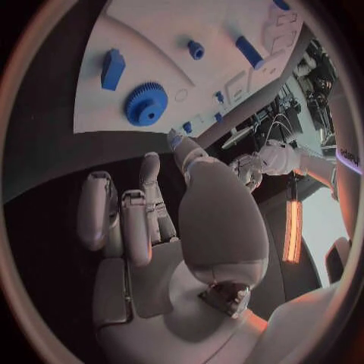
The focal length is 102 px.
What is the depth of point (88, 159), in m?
0.15
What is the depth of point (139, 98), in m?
0.10
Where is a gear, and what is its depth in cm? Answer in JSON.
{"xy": [145, 103], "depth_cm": 10.6}
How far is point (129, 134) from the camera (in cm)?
16.9
